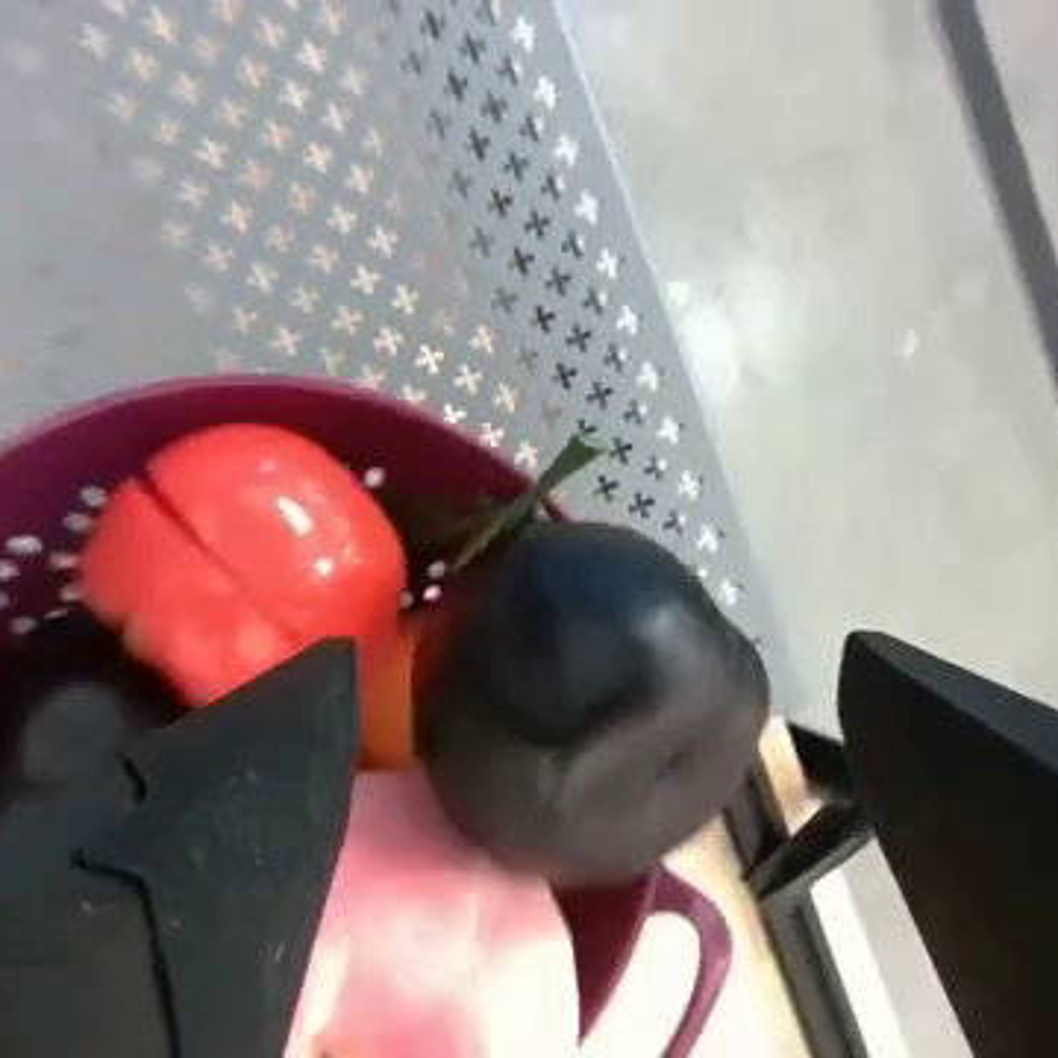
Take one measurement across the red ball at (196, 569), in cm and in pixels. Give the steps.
Actual size ≈ 5.2 cm
Edge pixels: (92, 610), (374, 501)
Size in pixels = sqrt((374 - 92)^2 + (610 - 501)^2) = 302 px
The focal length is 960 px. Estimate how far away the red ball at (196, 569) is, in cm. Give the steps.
Depth = focal length * actual size / size in pixels = 960 * 5.2 / 302 = 16.5 cm
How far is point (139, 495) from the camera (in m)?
0.162
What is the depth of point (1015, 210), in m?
1.502
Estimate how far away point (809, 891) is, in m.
0.408
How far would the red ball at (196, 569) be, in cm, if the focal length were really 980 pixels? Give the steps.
Depth = focal length * actual size / size in pixels = 980 * 5.2 / 302 = 16.9 cm
